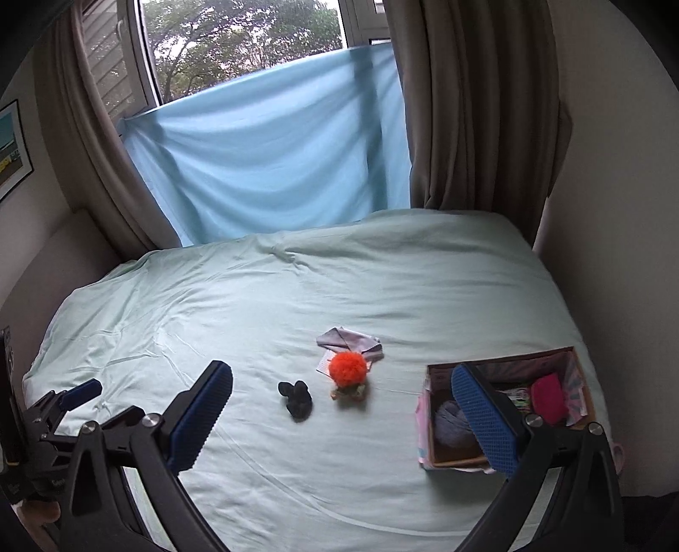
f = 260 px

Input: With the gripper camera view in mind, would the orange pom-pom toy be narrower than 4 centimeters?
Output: No
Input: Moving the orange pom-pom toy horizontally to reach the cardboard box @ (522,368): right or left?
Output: Right
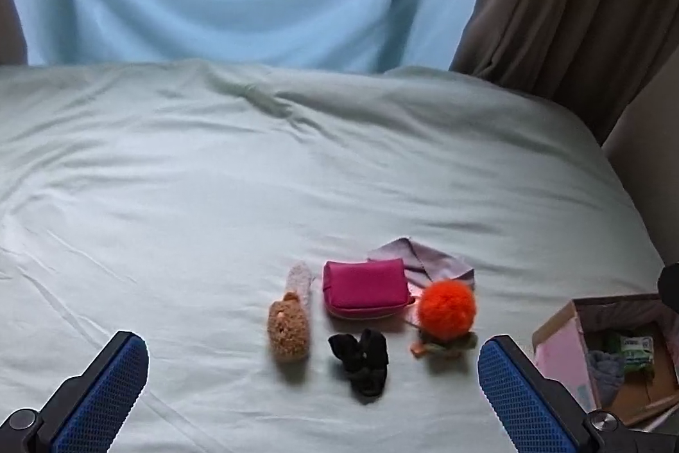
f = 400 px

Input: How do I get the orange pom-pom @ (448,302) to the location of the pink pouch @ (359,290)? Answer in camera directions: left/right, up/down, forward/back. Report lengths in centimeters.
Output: Left 9.5 centimeters, up 1.1 centimeters, forward 2.7 centimeters
